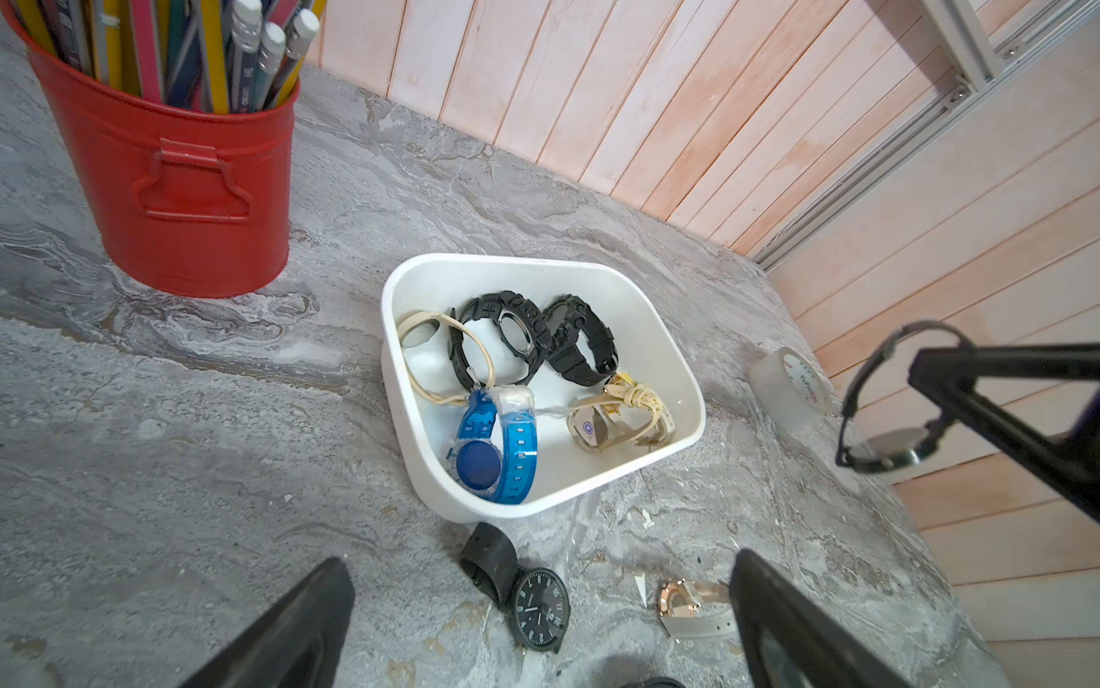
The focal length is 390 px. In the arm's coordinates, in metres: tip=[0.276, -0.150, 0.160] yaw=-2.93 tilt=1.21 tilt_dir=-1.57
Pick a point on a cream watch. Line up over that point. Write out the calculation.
Cream watch: pixel (439, 356)
Where the gripper would land: (401, 631)
Offset right in the image ≈ -0.009 m, after correcting for the viewing angle (in raw pixels, the point is right of the landing spot)
Offset up in the image ≈ 0.157 m
Image right, in the arm's axes = (cos(yaw), sin(yaw)) = (cos(-2.93), sin(-2.93)) = (-0.978, -0.210)
Image up, in the arm's axes = (-sin(yaw), cos(yaw)) = (0.210, -0.978)
Move = offset right * image right + offset up * image up = -0.009 * (-0.978, -0.210) + 0.157 * (0.210, -0.978) = (0.042, -0.152) m
Goal = tip + move = (0.276, -0.150) + (0.042, -0.152) = (0.318, -0.302) m
Distance to move = sqrt(0.042^2 + (-0.152)^2) = 0.158 m
Lined up already (within 0.02 m)? 0.158 >= 0.02, so no
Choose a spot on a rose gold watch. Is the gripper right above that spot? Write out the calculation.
Rose gold watch: pixel (686, 600)
Where the gripper would land: (401, 631)
Offset right in the image ≈ 0.197 m
Offset up in the image ≈ 0.024 m
Image right, in the arm's axes = (cos(yaw), sin(yaw)) = (cos(-2.93), sin(-2.93)) = (-0.978, -0.210)
Image up, in the arm's axes = (-sin(yaw), cos(yaw)) = (0.210, -0.978)
Move = offset right * image right + offset up * image up = 0.197 * (-0.978, -0.210) + 0.024 * (0.210, -0.978) = (-0.188, -0.065) m
Goal = tip + move = (0.276, -0.150) + (-0.188, -0.065) = (0.088, -0.215) m
Distance to move = sqrt((-0.188)^2 + (-0.065)^2) = 0.199 m
Lined up (within 0.02 m)? 0.199 >= 0.02, so no
